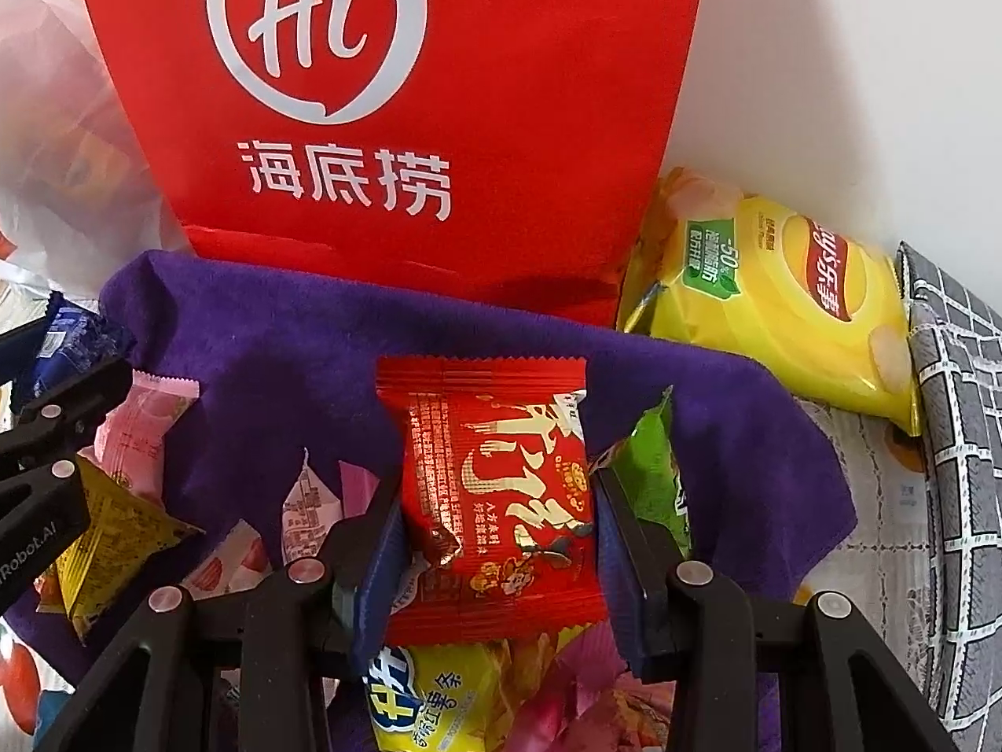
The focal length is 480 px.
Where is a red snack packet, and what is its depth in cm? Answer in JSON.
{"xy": [497, 497], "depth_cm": 10.0}
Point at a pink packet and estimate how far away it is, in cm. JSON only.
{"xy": [130, 437], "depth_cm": 16.6}
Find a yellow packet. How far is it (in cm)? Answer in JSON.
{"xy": [728, 270], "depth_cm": 19.7}
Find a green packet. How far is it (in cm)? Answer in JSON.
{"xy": [641, 462], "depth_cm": 13.4}
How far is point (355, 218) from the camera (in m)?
0.179
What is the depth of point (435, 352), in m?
0.213
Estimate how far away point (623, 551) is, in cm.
8.2
